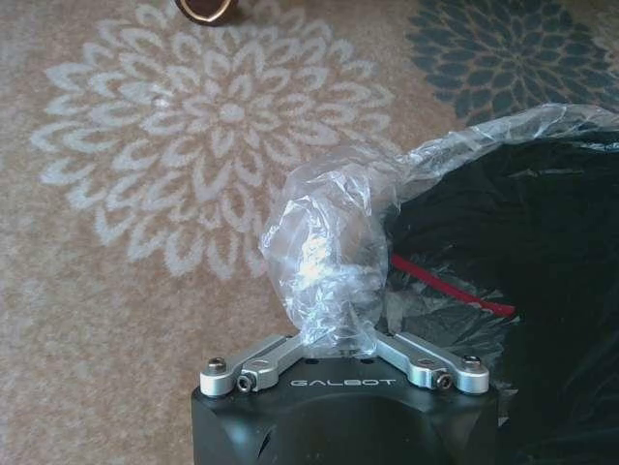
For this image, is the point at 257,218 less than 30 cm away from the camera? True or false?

False.

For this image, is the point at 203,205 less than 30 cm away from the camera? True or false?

False.

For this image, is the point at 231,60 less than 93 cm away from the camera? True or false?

True.

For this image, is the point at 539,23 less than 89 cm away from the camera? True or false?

True.

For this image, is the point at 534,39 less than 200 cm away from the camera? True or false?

True.

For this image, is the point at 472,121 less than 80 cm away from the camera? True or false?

True.

